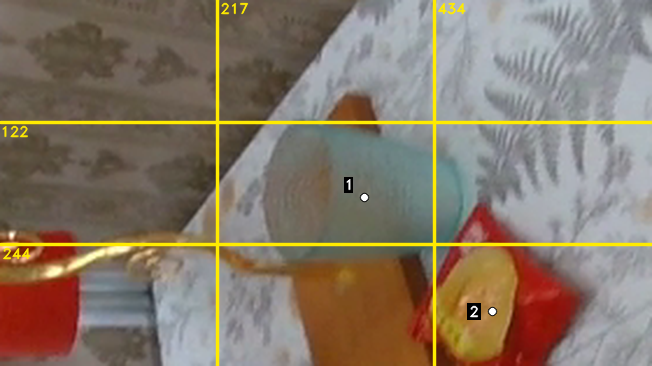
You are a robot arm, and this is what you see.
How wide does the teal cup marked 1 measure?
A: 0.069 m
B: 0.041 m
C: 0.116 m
A: 0.069 m
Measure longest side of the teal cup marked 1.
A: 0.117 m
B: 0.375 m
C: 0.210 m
A: 0.117 m
